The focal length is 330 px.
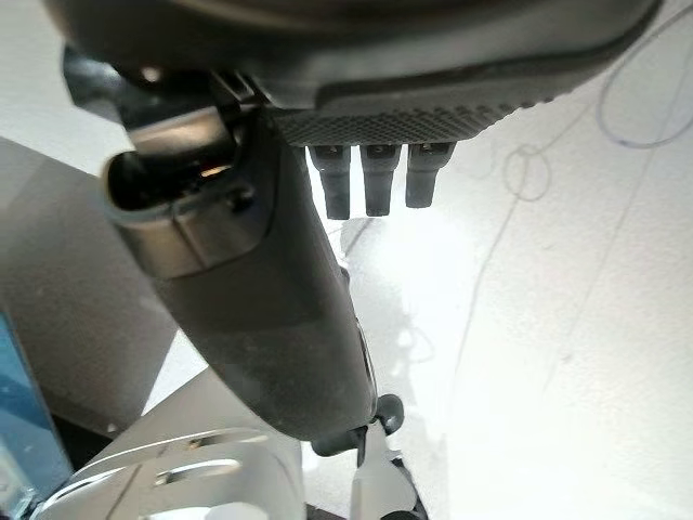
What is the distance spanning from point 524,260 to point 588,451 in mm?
415

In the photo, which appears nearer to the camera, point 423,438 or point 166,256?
point 166,256

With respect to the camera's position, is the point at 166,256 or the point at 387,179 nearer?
the point at 166,256

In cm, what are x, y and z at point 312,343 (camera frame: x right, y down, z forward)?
(-0.7, 1.5, 6.9)

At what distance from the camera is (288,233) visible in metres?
0.056

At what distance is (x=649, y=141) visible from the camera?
61.4 cm

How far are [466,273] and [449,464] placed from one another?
15.76 inches

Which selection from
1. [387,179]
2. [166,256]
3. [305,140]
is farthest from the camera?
[387,179]

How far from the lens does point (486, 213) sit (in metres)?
0.641

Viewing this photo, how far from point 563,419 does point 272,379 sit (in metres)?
0.785

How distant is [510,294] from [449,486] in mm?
425

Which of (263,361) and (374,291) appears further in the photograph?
(374,291)

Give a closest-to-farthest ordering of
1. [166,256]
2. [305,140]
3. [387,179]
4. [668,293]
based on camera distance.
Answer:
[166,256]
[305,140]
[387,179]
[668,293]

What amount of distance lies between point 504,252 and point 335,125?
0.649 meters

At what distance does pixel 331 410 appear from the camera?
8.6cm

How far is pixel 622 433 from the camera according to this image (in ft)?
2.143

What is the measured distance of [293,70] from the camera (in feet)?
0.162

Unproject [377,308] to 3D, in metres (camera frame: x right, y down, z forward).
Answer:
(0.064, 0.076, 0.668)

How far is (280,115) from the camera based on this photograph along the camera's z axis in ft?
0.200

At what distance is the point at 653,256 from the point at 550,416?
366 millimetres

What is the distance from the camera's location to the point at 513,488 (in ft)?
2.248

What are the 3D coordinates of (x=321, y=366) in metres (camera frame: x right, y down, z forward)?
(-0.006, 0.022, 0.074)

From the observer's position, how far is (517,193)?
2.087 ft
